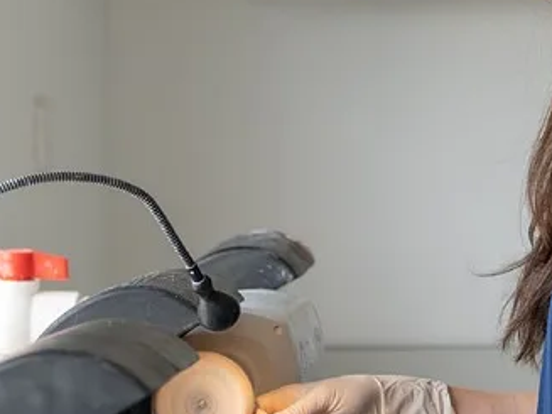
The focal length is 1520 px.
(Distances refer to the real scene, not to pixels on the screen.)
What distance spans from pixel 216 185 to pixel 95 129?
0.83ft

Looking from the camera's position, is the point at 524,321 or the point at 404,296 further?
the point at 404,296

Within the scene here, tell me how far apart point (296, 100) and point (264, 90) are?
6cm

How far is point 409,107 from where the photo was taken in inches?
115

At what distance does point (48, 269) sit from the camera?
5.02 ft

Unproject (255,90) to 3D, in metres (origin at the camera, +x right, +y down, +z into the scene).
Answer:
(-0.04, -0.22, 2.94)

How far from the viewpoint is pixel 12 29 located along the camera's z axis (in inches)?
91.5

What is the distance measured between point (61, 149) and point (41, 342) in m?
1.77

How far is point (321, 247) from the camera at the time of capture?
293 cm

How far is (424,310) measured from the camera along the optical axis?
9.61 ft

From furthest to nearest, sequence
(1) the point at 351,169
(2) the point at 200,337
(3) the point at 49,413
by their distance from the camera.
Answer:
(1) the point at 351,169 → (2) the point at 200,337 → (3) the point at 49,413

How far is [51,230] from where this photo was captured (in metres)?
2.56

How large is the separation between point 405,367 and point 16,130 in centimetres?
94

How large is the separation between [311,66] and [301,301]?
1206mm

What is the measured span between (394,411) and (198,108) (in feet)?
4.78

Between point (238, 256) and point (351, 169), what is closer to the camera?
point (238, 256)

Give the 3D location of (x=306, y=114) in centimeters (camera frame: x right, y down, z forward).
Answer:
(6, -18, 293)

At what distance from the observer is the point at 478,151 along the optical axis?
2.90 m

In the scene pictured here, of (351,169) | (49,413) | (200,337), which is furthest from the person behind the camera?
(351,169)

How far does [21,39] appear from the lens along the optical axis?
7.80 ft

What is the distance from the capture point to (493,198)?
114 inches

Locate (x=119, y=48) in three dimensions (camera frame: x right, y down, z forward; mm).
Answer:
(-299, -304, 2955)

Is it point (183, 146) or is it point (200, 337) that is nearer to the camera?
point (200, 337)
